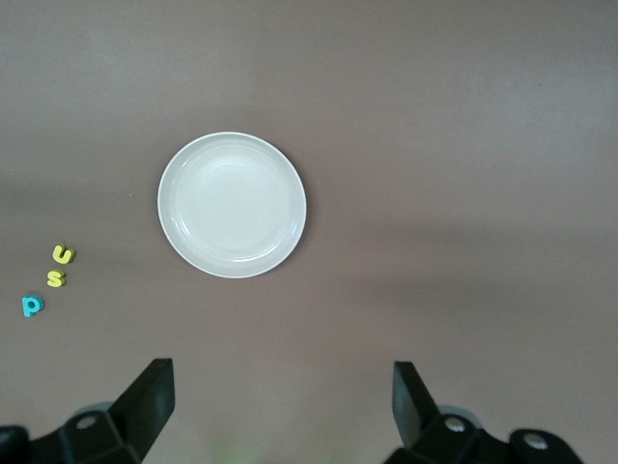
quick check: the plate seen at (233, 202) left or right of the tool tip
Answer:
left
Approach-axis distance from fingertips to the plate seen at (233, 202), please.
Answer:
36.7 centimeters
